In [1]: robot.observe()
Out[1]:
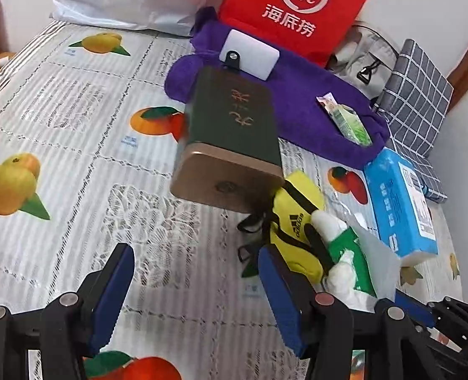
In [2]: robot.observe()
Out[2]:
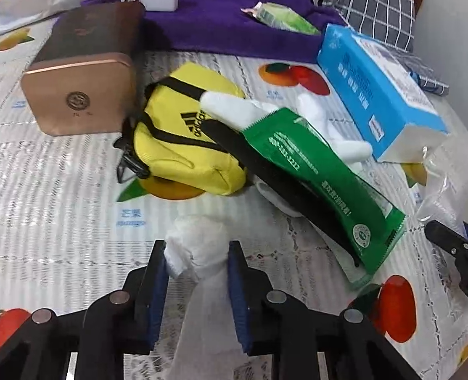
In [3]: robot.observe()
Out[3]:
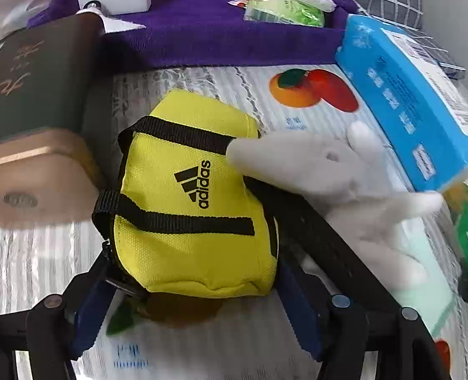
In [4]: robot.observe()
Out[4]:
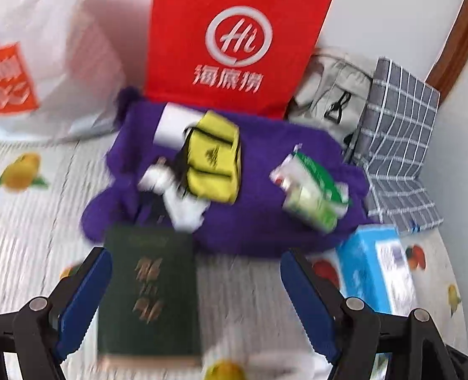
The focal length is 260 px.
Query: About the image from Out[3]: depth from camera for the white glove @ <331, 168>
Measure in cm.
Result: Looks like 12.5 cm.
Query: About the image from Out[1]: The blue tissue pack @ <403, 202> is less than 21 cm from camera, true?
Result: No.
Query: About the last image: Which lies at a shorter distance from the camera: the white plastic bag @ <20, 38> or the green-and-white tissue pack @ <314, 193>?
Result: The white plastic bag sits closer.
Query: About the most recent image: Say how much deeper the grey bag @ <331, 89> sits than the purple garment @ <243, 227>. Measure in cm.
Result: The grey bag @ <331, 89> sits 9.7 cm further back.
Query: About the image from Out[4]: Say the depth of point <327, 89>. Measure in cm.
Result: Close to 40.3 cm.
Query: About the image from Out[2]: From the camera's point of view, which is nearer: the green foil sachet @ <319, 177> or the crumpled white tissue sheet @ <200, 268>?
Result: Pretty sure it's the crumpled white tissue sheet.
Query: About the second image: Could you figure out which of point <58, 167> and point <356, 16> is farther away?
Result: The more distant is point <356, 16>.
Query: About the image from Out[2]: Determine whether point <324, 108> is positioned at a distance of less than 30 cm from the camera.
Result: Yes.
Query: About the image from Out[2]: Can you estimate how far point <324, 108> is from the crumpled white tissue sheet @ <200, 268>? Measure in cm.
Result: roughly 20.3 cm
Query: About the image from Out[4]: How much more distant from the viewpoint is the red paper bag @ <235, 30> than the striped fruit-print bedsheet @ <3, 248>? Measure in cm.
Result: Estimated 8.7 cm.
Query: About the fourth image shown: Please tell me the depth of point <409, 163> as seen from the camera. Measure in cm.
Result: Approximately 47.4 cm.
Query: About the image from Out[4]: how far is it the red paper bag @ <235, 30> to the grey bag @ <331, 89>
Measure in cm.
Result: Somewhere around 20.8 cm.
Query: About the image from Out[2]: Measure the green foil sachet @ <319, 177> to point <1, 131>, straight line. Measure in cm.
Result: Straight line: 25.7 cm.
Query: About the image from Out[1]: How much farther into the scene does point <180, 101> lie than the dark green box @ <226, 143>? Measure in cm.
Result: Around 9.3 cm, I think.
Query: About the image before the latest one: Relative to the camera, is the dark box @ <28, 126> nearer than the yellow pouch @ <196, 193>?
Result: Yes.
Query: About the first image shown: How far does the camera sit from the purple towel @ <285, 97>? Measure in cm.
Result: I'd say 37.9 cm.
